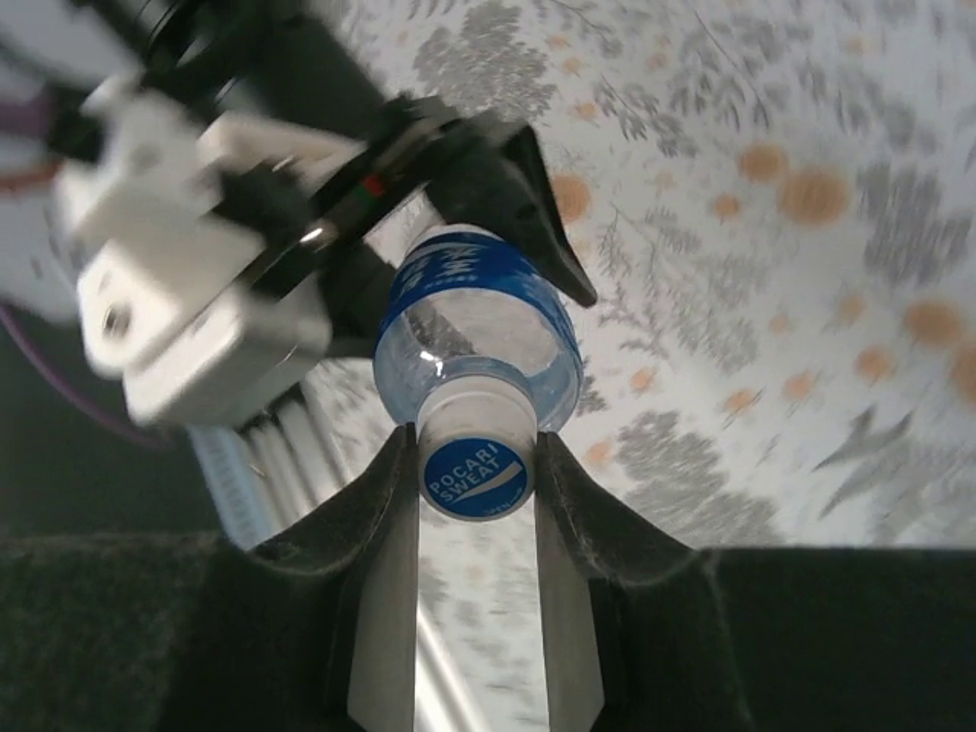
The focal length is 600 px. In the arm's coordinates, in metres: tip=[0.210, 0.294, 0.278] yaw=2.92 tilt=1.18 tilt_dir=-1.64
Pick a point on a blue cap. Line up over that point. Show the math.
Blue cap: pixel (475, 476)
Where the gripper would land: (483, 440)
Offset right in the image ≈ 0.001 m
Offset up in the image ≈ -0.010 m
Image right, in the arm's axes = (cos(yaw), sin(yaw)) = (cos(2.92), sin(2.92)) = (-0.976, 0.220)
Image up, in the arm's axes = (-sin(yaw), cos(yaw)) = (-0.220, -0.976)
Move = offset right × image right + offset up × image up = 0.001 × (-0.976, 0.220) + (-0.010) × (-0.220, -0.976) = (0.001, 0.010) m
Target = tip + move = (0.210, 0.294) + (0.001, 0.010) = (0.211, 0.304) m
Length of the move = √(0.001² + 0.010²) = 0.010 m
Lined up to begin with (within 0.02 m)? 0.010 < 0.02, so yes
